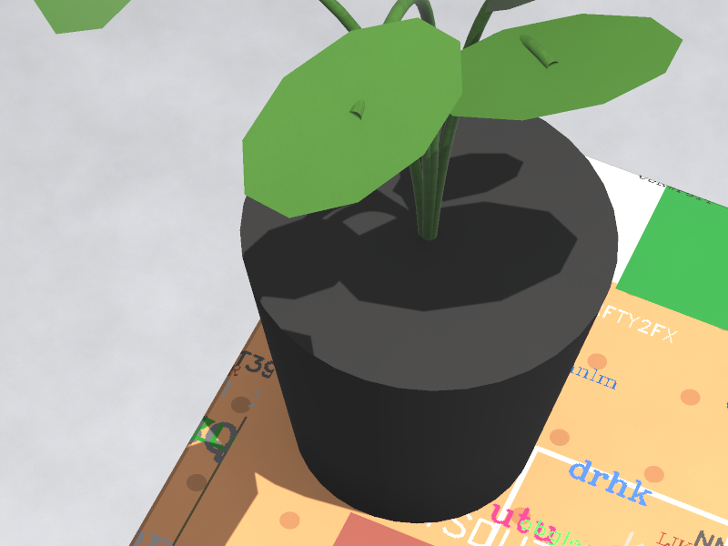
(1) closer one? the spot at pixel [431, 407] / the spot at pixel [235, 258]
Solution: spot at pixel [431, 407]
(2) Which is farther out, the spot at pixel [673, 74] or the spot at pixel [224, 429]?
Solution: spot at pixel [673, 74]
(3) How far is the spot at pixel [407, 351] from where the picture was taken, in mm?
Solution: 1059
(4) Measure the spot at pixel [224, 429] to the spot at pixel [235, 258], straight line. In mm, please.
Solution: 861
